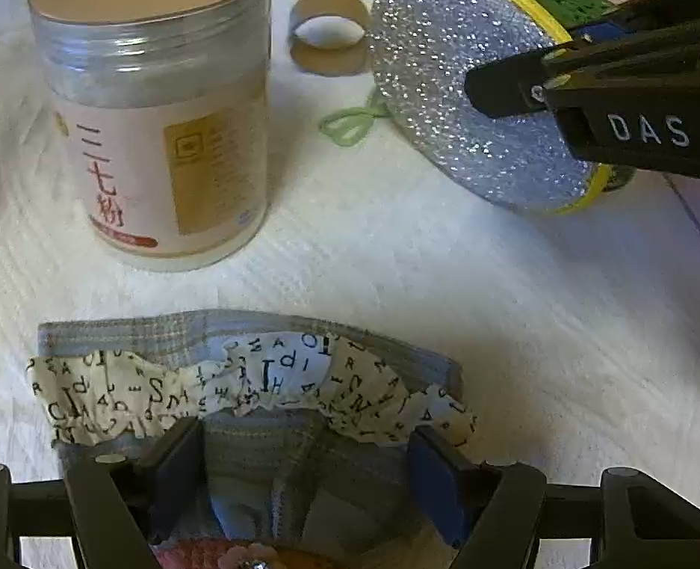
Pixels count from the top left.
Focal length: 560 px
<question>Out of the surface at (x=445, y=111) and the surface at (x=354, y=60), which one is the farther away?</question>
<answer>the surface at (x=354, y=60)</answer>
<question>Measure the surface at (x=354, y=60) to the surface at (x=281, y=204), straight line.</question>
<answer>~111 mm</answer>
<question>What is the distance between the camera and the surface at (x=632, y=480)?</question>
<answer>~88 mm</answer>
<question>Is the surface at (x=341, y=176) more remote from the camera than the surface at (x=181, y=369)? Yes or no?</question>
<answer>yes</answer>
